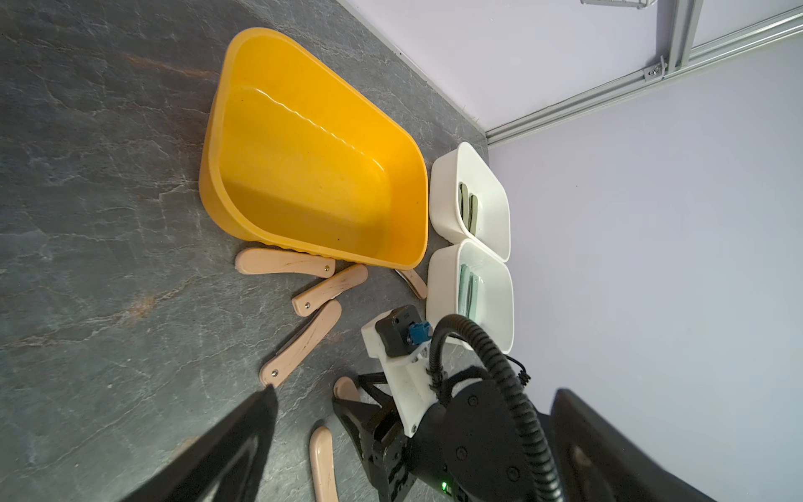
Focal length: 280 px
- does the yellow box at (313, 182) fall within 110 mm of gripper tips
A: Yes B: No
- B
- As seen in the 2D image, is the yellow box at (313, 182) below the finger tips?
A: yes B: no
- B
